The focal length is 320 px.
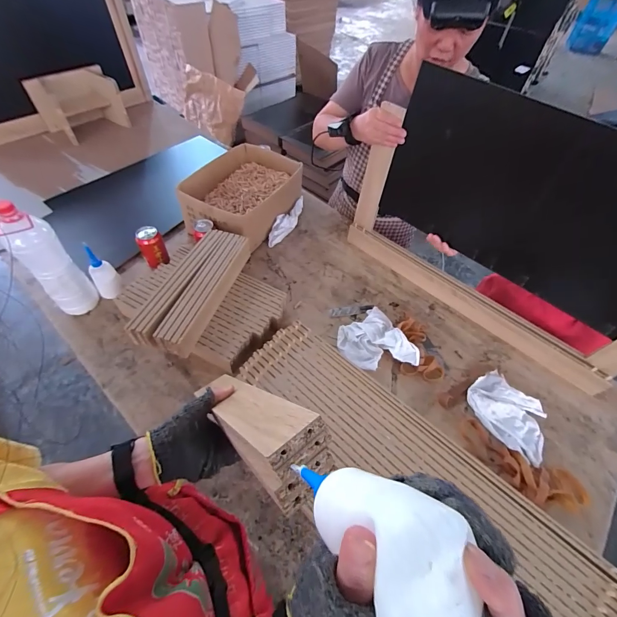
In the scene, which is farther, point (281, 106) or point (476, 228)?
point (281, 106)

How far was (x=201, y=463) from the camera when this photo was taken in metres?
0.433

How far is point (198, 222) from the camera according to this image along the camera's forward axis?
2.990ft

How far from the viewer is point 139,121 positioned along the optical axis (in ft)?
4.928

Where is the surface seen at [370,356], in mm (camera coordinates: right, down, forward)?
(156, 121, 816)

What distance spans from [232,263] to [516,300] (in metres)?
0.781

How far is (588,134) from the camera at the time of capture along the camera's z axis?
574 millimetres

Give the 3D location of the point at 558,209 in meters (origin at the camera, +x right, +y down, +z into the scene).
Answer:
(0.518, -0.206, 0.668)

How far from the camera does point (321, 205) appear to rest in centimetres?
117.1

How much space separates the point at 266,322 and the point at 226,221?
1.074 feet

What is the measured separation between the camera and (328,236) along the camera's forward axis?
3.538 feet

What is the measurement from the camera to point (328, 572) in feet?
0.531

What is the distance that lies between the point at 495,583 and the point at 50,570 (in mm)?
291

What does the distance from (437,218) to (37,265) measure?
94.1 cm

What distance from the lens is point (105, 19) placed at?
1303 mm

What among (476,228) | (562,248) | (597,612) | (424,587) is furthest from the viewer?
(476,228)

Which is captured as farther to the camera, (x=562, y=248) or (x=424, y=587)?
(x=562, y=248)

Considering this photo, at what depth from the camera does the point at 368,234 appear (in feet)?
3.362

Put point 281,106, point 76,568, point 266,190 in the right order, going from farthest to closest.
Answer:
point 281,106 > point 266,190 > point 76,568

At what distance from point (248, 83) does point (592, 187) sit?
88.33 inches

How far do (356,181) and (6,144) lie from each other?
138.2cm

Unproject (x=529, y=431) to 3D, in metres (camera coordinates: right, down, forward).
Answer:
(0.494, 0.276, 0.721)

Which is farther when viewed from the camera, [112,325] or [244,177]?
[244,177]
